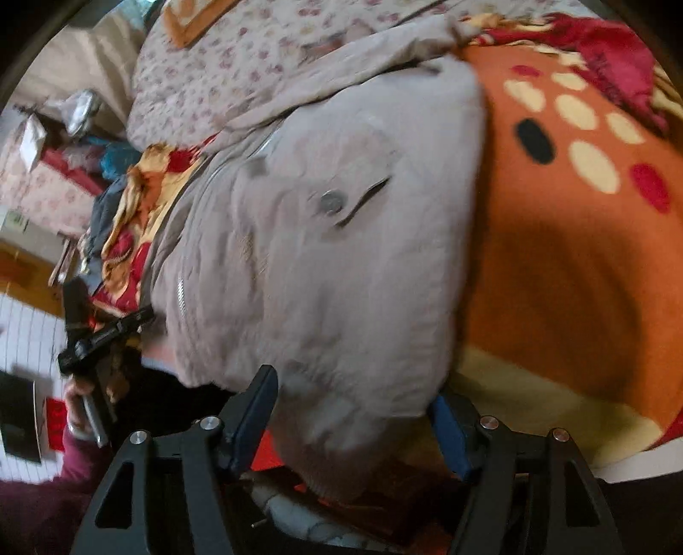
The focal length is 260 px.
From the camera's viewpoint, the closer of the spot at pixel (345, 83) and the spot at pixel (458, 109) is the spot at pixel (458, 109).
From the camera's viewpoint, the closer of the spot at pixel (420, 89) and the spot at pixel (142, 290) is the spot at pixel (420, 89).
From the camera's viewpoint, the closer of the spot at pixel (135, 178) and the spot at pixel (539, 445) is the spot at pixel (539, 445).
The scene depth at the spot at pixel (204, 429) is 6.8 cm.
